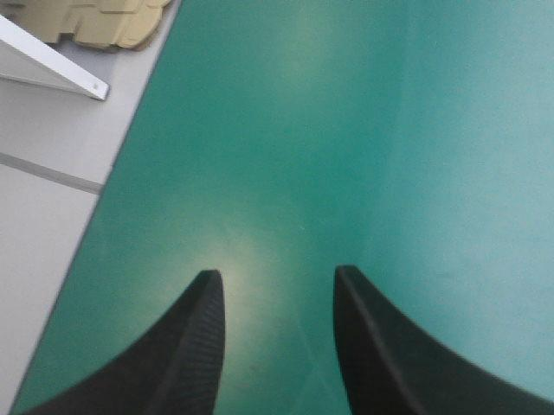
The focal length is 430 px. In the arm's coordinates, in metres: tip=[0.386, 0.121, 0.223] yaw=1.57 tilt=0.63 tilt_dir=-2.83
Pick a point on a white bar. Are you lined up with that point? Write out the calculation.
White bar: at (52, 60)
Going straight down, the gripper lands at: (331, 289)
Error right in the picture ~ -0.171 m
Error up in the picture ~ 0.152 m
Picture right, in the arm's axes = (cos(yaw), sin(yaw)) = (cos(1.57), sin(1.57)) = (0.001, 1.000)
Picture up, in the arm's axes = (-sin(yaw), cos(yaw)) = (-1.000, 0.001)
Move = error right * picture right + error up * picture up = -0.171 * (0.001, 1.000) + 0.152 * (-1.000, 0.001) = (-0.152, -0.171) m
Target = tip + move = (0.386, 0.121) + (-0.152, -0.171) = (0.234, -0.050) m
Distance to move = sqrt((-0.152)**2 + (-0.171)**2) = 0.229 m
Lined up (within 0.02 m)? 0.229 >= 0.02, so no
